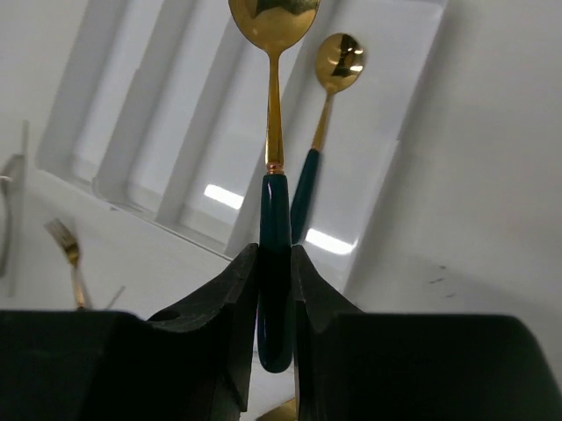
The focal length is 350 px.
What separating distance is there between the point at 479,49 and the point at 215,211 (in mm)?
266

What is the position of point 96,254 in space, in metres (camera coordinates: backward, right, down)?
(-0.392, -0.221, 0.054)

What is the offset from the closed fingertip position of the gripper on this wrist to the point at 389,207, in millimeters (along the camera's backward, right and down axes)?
(-135, 89, -20)

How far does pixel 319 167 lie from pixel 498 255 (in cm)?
15.5

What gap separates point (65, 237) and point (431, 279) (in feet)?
1.337

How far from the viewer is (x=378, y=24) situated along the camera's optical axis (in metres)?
0.297

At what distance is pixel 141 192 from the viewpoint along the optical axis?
0.368 metres

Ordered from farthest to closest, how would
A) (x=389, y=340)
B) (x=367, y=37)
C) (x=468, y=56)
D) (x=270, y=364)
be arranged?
(x=367, y=37) → (x=468, y=56) → (x=270, y=364) → (x=389, y=340)

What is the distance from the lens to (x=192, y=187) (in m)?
0.346

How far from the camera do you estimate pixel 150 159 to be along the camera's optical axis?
0.369 metres

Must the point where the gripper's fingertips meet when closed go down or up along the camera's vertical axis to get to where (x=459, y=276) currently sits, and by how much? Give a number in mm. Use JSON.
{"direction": "down", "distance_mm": 33}

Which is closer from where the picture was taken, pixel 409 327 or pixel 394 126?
pixel 409 327

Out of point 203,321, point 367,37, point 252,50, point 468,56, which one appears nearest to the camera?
point 203,321

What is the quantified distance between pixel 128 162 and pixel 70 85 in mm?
121

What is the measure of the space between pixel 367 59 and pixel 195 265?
251 mm

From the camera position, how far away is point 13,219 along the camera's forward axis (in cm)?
44.9

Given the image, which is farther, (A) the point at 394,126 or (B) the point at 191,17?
(B) the point at 191,17

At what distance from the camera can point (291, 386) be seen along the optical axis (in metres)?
0.297

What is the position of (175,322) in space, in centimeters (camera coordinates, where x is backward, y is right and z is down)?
(-6.8, -2.2, 2.3)

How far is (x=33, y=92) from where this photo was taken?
459mm

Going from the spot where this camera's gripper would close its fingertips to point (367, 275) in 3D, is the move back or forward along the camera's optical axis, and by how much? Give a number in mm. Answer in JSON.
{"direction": "forward", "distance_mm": 136}

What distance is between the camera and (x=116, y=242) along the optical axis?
38.3cm

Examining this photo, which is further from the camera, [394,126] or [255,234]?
[255,234]

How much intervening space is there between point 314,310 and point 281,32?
0.124 meters

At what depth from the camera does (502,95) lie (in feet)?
0.863

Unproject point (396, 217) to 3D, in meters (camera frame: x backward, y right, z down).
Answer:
(-0.282, 0.088, 0.007)

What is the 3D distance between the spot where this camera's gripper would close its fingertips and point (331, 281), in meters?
0.153
